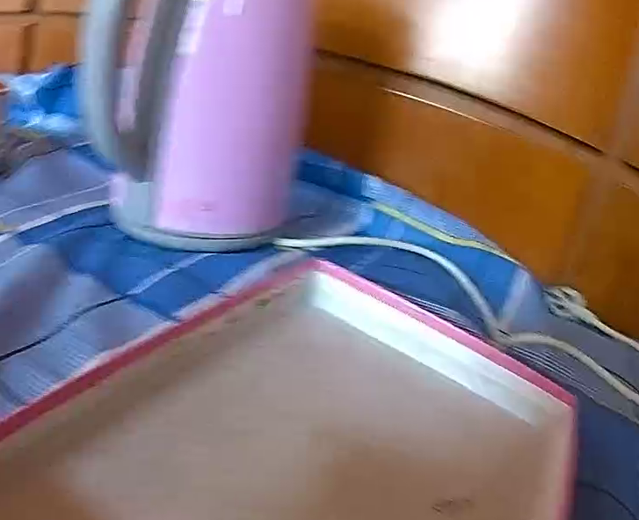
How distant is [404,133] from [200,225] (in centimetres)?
25.6

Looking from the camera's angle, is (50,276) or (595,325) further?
(595,325)

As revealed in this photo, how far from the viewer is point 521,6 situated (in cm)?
46.2

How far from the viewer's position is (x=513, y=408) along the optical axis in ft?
1.00

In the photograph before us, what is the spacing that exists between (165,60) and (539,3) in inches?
13.86

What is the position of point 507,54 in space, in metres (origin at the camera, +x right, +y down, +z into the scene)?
(0.181, -0.208, 0.481)

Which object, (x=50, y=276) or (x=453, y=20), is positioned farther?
(x=453, y=20)

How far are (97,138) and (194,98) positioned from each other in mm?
70

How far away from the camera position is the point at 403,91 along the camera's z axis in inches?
20.96

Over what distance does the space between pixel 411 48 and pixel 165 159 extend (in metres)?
0.29

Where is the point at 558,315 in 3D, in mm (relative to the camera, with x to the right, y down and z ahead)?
(233, 45, 489)

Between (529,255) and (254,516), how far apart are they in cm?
42.8

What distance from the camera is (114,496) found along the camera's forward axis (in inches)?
6.91

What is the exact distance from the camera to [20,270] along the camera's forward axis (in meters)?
0.30

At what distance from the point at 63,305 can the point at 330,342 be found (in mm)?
159

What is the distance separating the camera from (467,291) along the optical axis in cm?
47.1

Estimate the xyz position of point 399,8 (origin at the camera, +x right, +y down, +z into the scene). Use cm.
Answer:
(8.2, -26.0, 50.7)

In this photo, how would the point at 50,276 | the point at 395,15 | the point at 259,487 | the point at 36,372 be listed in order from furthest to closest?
1. the point at 395,15
2. the point at 50,276
3. the point at 36,372
4. the point at 259,487

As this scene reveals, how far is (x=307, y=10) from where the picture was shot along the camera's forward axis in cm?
37.5

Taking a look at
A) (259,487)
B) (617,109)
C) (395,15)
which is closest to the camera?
(259,487)

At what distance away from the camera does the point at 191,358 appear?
257 mm

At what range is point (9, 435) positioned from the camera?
15.9cm

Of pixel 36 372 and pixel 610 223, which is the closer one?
pixel 36 372
